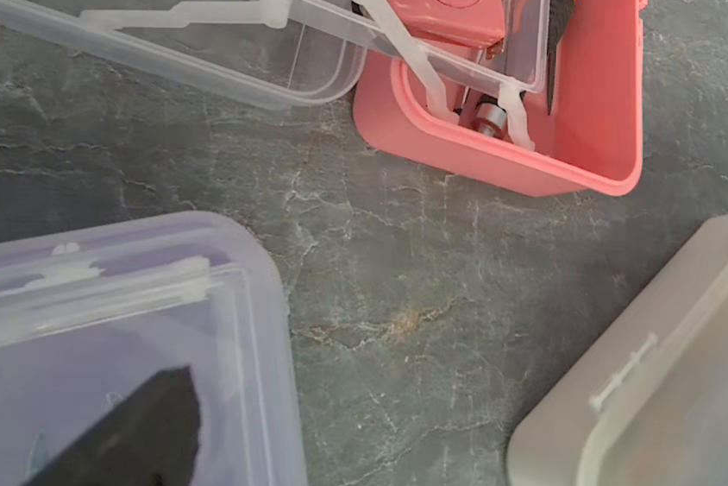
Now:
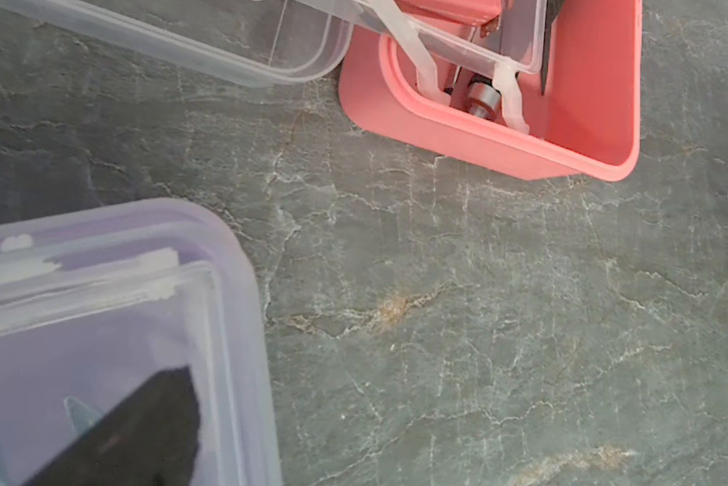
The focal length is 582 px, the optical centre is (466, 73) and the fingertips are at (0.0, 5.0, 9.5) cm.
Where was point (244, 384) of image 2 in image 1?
[271, 387]
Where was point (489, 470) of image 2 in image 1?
[502, 482]
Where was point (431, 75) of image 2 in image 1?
[441, 96]
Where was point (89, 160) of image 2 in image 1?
[122, 180]
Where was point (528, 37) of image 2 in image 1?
[531, 58]
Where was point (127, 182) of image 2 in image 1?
[156, 200]
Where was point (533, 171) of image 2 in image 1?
[540, 188]
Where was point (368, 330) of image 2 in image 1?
[383, 342]
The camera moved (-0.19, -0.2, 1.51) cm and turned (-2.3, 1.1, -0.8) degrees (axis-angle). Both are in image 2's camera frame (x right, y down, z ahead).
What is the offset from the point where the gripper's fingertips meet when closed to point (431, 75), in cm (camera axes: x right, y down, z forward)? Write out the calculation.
Match in image 1: (441, 96)
Lens distortion: small
Corrected for the turn = (441, 96) rotated by (2.3, -1.1, 0.8) degrees = (430, 72)
Parallax in y = 72 - 75 = -3 px, too small to triangulate
Estimated depth ~ 24.1 cm
Right of the camera = (x - centre x) * depth / focal length = (431 - 466) * 24.1 / 582 = -1.4 cm
Down from the camera = (y - centre y) * depth / focal length = (75 - 73) * 24.1 / 582 = 0.1 cm
Offset = (right, down, depth) - fingertips = (-1.4, 0.1, 24.1) - (0.0, 5.0, 9.5) = (-1.4, -4.9, 14.6) cm
If I closed now, would that point be between the fingertips? no
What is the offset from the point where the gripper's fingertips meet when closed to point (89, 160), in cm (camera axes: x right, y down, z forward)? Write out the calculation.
Match in image 1: (122, 180)
Lens distortion: small
Corrected for the turn = (122, 180) rotated by (2.3, -1.1, 0.8) degrees = (108, 152)
Parallax in x = 108 - 89 = 19 px
Pixels from centre = 108 - 466 = -358 px
Depth = (focal length * move right - pixels from centre * move ahead) / parallax = (582 * (-0.19) - (-358) * 1.51) / 19 = (-110.58 - (-540.58)) / 19 = 430 / 19 = 22.6 cm
Right of the camera ~ -14.7 cm
Down from the camera ~ 3.2 cm
Offset = (right, down, depth) - fingertips = (-14.7, 3.2, 22.6) - (0.0, 5.0, 9.5) = (-14.7, -1.8, 13.1) cm
If I closed now, would that point be between the fingertips? no
